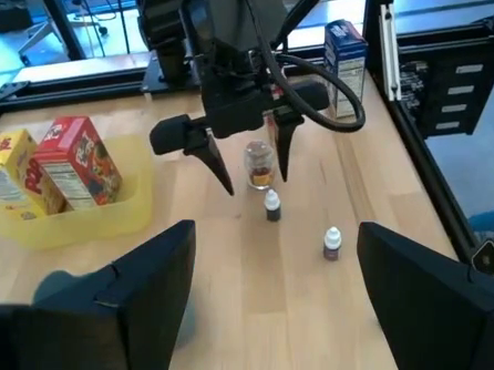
(1) If the goal is to get the yellow carton at (7, 170) farther from the photo's vertical midline, should I tap its right or left side?
Solution: Right.
(2) If the goal is to get the red carton at (73, 157) nearer the photo's vertical midline, should I tap its right or left side?
Solution: Left.
(3) Starting from the middle of the photo, should the arm slide right or left to touch the red carton at (73, 157)?
Solution: Left.
